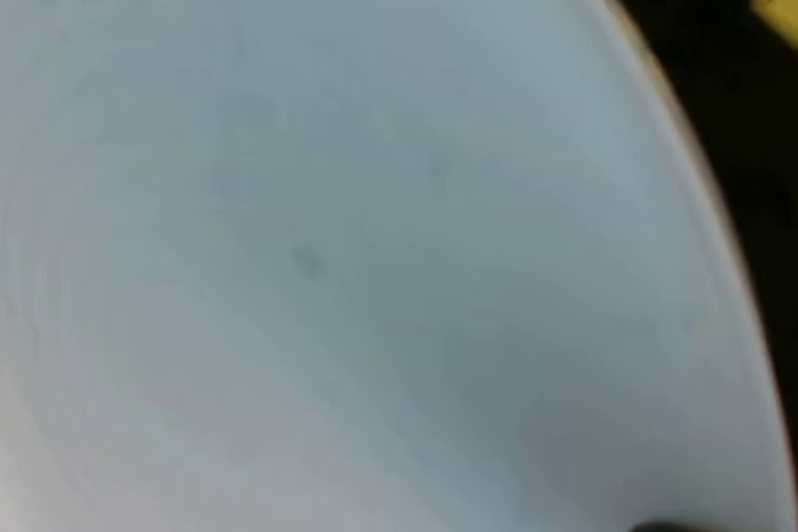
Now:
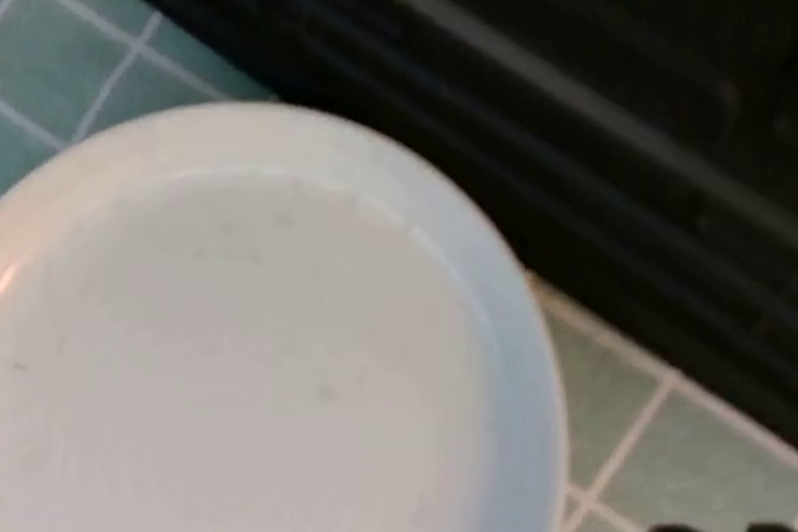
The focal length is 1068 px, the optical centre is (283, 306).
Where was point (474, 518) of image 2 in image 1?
out of view
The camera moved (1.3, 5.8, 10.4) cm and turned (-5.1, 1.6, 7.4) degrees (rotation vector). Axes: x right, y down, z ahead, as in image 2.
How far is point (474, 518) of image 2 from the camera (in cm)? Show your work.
In image 1: out of view, so can't triangulate
Depth by eye ≈ 31.3 cm
